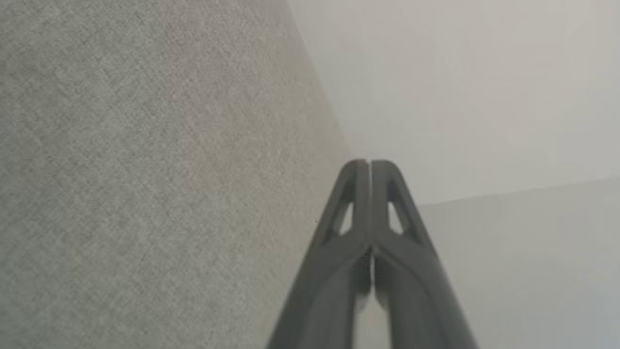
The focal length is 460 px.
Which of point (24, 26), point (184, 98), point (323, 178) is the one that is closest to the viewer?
point (24, 26)

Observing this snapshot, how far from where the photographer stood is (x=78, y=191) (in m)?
0.176

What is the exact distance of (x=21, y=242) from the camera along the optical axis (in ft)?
0.522

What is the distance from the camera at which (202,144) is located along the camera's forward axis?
0.237 meters

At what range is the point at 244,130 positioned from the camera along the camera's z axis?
27.1 centimetres

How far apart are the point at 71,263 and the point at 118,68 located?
0.251 ft

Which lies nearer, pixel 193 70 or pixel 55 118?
pixel 55 118

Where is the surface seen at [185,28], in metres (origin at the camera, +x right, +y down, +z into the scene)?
(-0.063, -0.075, 0.237)

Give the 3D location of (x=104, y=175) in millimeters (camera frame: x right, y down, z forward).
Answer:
(-75, -1, 186)

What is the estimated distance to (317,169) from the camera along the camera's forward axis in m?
0.359

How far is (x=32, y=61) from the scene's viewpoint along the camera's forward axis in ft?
0.539

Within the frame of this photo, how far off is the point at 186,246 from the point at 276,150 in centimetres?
10.1

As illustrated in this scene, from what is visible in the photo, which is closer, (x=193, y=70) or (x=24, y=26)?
(x=24, y=26)

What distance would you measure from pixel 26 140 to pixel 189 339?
10.7 cm

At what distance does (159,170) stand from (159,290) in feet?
0.159

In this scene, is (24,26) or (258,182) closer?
(24,26)

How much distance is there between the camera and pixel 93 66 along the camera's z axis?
185mm

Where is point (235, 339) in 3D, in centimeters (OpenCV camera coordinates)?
(-3.4, 7.9, 24.6)

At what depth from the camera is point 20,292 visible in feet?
0.519

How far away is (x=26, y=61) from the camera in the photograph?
0.534ft

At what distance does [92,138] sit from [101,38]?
0.136 ft

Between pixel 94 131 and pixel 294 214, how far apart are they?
0.152 meters

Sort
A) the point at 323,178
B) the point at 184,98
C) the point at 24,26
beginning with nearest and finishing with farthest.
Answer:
1. the point at 24,26
2. the point at 184,98
3. the point at 323,178
